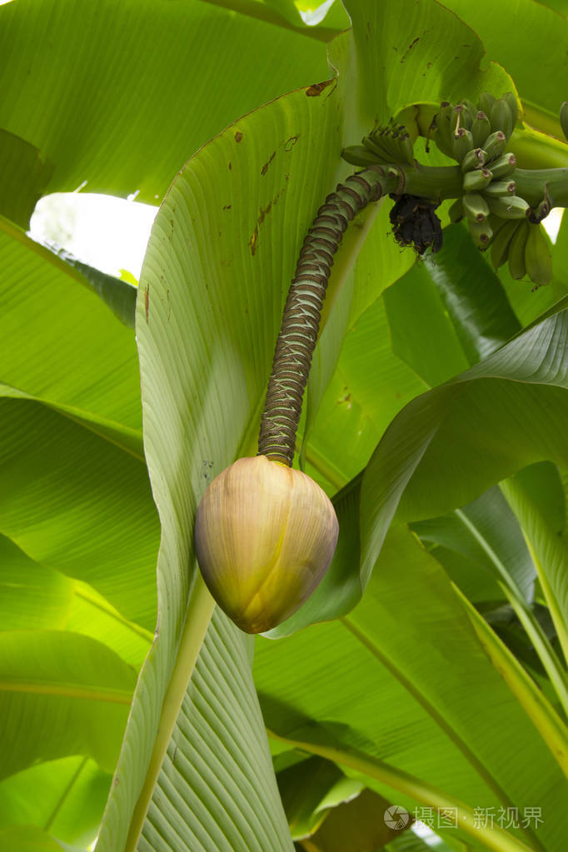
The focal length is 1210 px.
depth at the banana bunch at pixel 494,186: 4.7 feet
depth at the green banana at pixel 537,256: 5.0 feet
the green banana at pixel 537,256 - width: 0.1 feet
the banana bunch at pixel 494,186 longest dimension: 0.8 feet
